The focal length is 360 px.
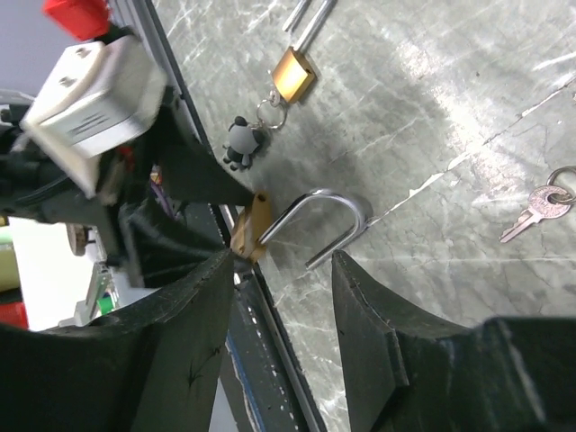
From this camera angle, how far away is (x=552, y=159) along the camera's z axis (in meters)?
0.15

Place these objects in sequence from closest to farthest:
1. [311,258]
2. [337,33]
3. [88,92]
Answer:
[88,92], [337,33], [311,258]

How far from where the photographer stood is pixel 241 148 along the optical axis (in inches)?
11.71

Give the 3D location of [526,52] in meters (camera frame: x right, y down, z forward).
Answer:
(0.099, -0.069, 0.150)

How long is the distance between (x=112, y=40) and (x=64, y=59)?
2.2 centimetres

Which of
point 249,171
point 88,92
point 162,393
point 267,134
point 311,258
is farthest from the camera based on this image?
point 249,171

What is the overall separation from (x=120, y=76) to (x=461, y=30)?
15.6cm

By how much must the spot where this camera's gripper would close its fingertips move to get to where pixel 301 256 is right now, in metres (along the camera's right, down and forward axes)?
(0.011, 0.015, 0.131)

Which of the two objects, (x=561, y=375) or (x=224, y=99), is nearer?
(x=561, y=375)

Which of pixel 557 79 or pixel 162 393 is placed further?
pixel 557 79

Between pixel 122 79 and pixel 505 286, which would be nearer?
pixel 122 79

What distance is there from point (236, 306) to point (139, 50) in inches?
10.63

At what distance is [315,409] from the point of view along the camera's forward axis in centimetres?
29.6

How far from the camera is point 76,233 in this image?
1.92 meters

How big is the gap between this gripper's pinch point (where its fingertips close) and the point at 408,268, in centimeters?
9.4

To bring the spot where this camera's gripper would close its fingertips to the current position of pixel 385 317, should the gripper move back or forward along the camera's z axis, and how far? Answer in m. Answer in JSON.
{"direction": "back", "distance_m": 0.069}

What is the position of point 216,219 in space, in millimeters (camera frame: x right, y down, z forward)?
(-84, 5, 381)

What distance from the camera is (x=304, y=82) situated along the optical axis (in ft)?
0.80

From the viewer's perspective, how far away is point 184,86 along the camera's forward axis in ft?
1.32

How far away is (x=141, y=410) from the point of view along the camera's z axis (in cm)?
6.7

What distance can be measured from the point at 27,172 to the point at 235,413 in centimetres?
32.4

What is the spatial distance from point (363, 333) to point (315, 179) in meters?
0.18

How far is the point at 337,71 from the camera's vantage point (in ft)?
0.76

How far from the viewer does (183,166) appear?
0.27 metres

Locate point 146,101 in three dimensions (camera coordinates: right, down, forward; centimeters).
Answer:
(-6.3, -4.8, 15.0)

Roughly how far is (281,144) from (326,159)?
51 millimetres

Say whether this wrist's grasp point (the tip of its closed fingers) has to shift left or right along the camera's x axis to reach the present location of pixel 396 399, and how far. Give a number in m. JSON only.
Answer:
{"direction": "right", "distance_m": 0.023}
